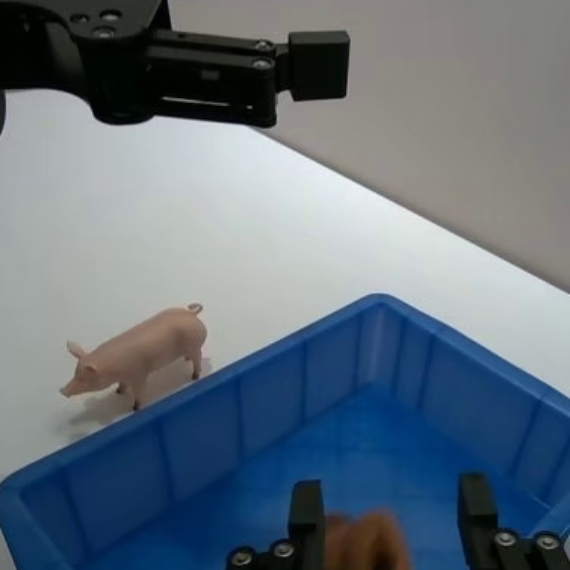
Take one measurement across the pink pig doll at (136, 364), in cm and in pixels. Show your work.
Real size ~ 8.9 cm
Endpoints: (61, 392), (205, 340)
Size in pixels = sqrt((205 - 61)**2 + (392 - 340)**2) = 153 px
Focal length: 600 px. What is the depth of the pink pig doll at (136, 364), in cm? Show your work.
Distance = focal length * real size / size in pixels = 600 * 8.9 / 153 = 34.9 cm
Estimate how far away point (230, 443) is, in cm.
32.9
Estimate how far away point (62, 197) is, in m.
0.583
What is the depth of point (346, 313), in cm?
36.1
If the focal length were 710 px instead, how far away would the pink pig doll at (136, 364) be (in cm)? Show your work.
Distance = focal length * real size / size in pixels = 710 * 8.9 / 153 = 41.3 cm
